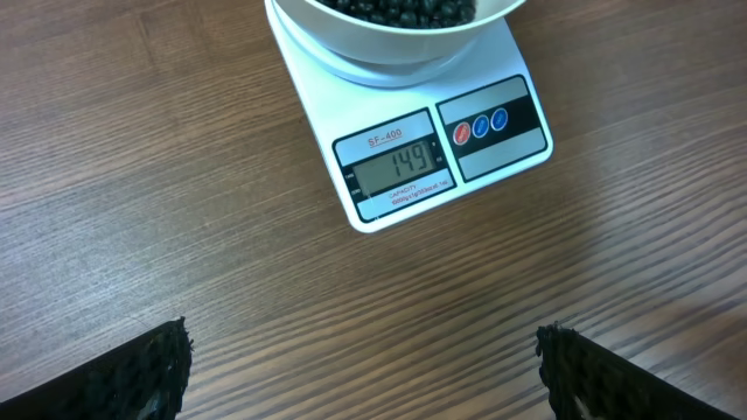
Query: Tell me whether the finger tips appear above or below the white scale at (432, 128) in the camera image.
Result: below
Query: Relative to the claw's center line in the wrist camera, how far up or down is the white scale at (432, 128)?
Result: 12 mm up
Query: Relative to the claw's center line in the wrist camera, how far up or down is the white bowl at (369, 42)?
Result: 65 mm up
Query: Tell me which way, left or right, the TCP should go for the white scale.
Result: right
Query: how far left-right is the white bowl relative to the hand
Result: 2 mm left
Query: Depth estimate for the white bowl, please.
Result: 174 mm
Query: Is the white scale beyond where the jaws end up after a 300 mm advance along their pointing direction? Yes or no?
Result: no
